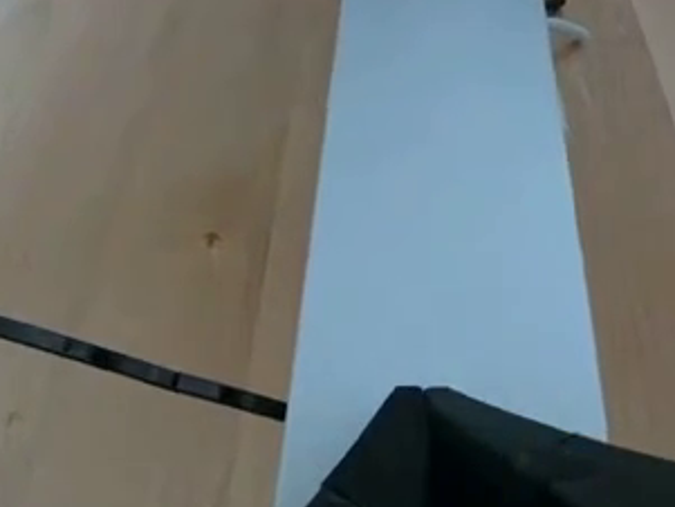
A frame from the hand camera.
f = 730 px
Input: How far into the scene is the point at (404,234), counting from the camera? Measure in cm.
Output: about 13.4 centimetres
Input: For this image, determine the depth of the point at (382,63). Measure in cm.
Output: about 16.5 centimetres
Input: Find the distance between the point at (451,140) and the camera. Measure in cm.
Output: about 14.9 centimetres
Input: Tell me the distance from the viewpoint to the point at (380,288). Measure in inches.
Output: about 5.0 inches
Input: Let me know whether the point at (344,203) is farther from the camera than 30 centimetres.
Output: no
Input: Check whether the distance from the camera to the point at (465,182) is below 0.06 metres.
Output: no
